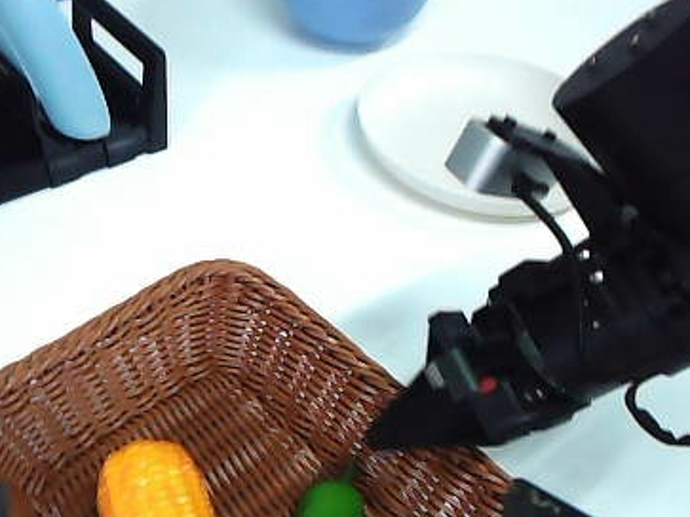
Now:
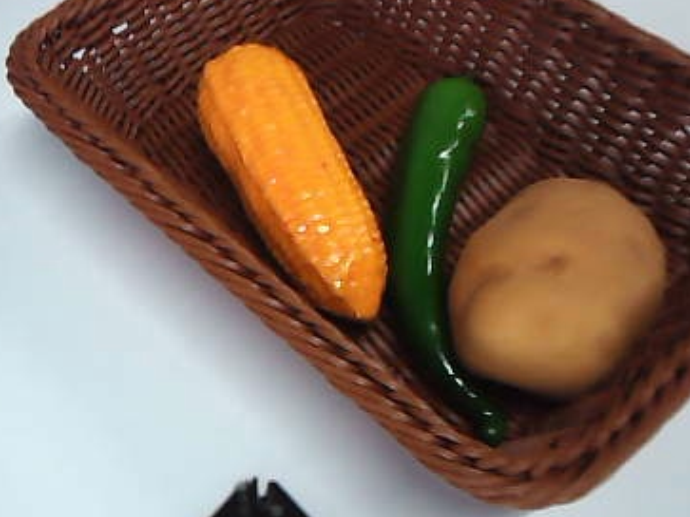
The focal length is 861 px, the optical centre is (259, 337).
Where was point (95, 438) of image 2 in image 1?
out of view
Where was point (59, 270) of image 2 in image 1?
out of view
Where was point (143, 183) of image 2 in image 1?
out of view
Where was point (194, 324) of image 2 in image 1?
out of view
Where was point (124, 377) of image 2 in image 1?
out of view
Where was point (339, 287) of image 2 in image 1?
out of view
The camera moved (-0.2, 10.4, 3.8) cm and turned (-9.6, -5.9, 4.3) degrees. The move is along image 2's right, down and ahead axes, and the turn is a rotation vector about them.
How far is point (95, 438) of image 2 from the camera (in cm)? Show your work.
In image 1: out of view, so can't triangulate
Estimated depth: about 34.7 cm
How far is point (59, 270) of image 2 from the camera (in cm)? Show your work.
In image 1: out of view, so can't triangulate
Estimated depth: about 39.6 cm
